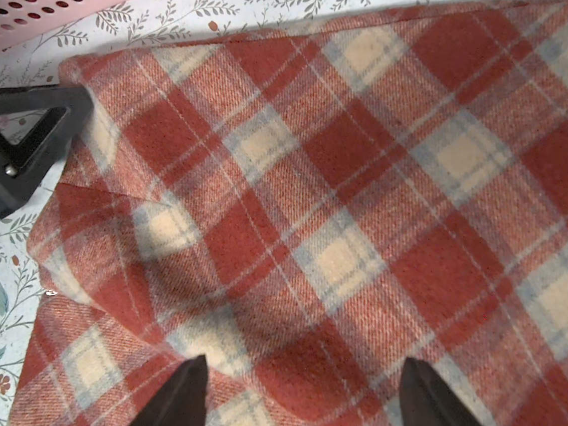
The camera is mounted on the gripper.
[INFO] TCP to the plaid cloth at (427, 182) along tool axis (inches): 5
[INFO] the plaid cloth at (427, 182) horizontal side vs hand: right
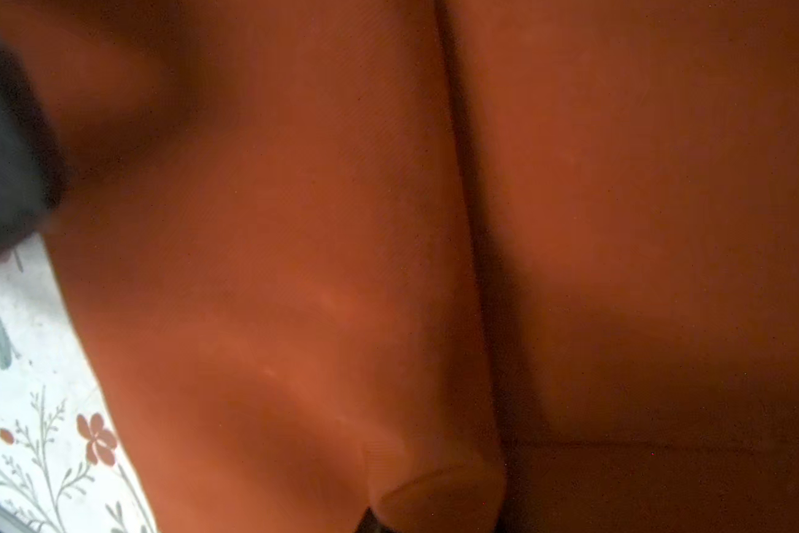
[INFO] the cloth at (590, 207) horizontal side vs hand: right
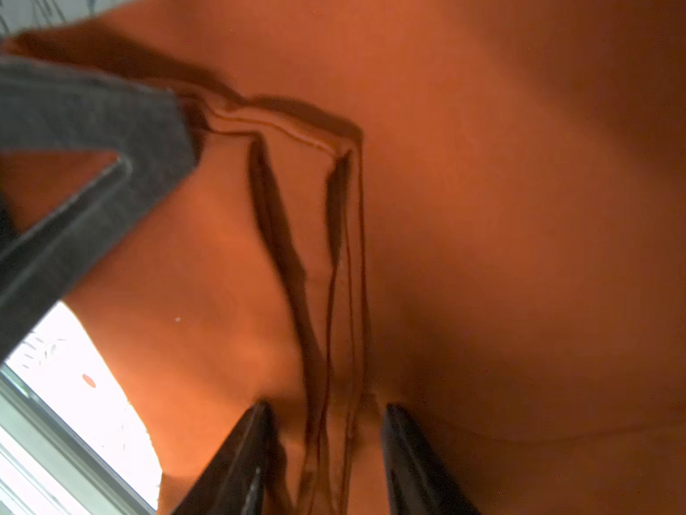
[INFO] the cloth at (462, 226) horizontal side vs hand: right
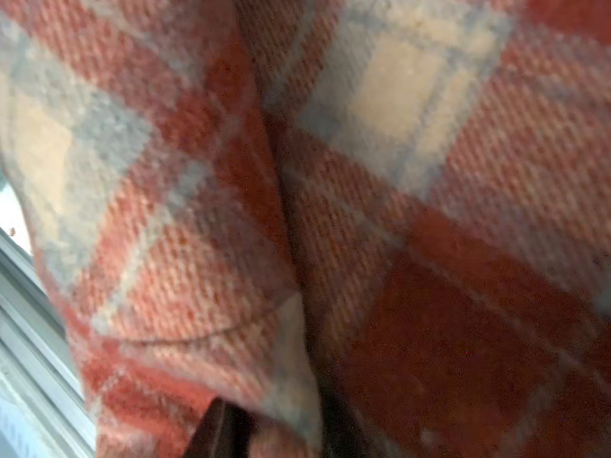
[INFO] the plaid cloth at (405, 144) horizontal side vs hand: right
